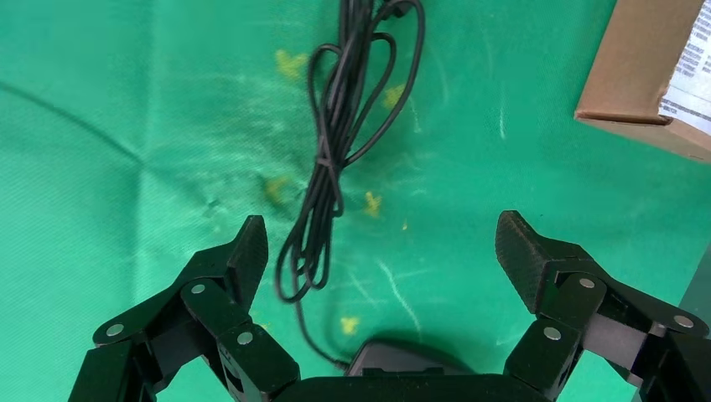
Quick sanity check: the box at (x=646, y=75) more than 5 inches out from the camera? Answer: Yep
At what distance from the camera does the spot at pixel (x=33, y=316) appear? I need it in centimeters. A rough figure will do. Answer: 17
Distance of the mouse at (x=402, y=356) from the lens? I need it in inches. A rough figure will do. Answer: 9
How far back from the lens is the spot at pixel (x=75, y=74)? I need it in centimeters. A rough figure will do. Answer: 14
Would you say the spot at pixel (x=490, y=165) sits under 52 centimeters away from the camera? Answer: Yep
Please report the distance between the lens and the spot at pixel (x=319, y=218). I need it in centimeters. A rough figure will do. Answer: 17
